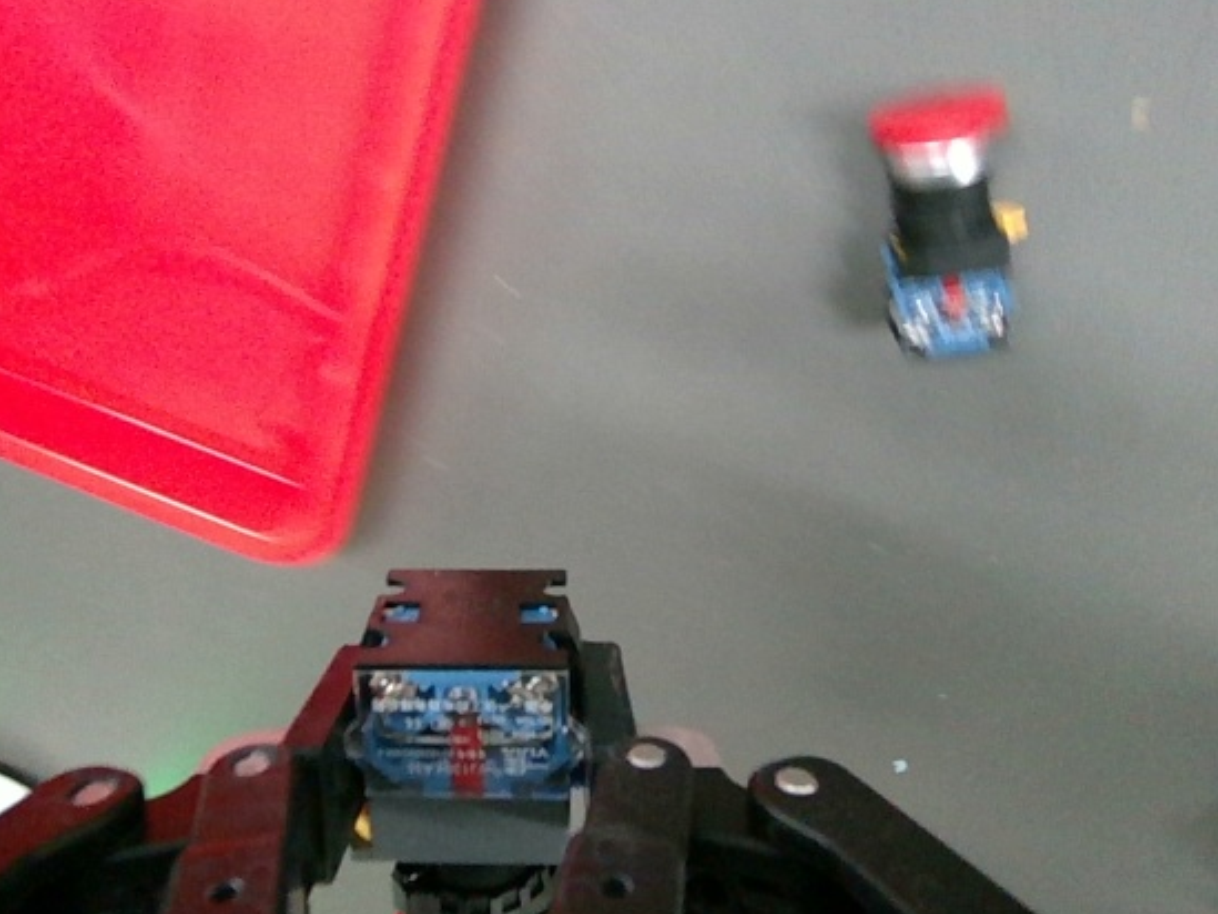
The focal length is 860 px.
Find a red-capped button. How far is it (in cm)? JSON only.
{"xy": [977, 112], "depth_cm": 25.4}
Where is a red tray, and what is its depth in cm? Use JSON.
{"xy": [134, 100], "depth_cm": 32.1}
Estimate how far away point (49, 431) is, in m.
0.38
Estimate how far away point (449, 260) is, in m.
0.32
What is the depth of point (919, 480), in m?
0.32
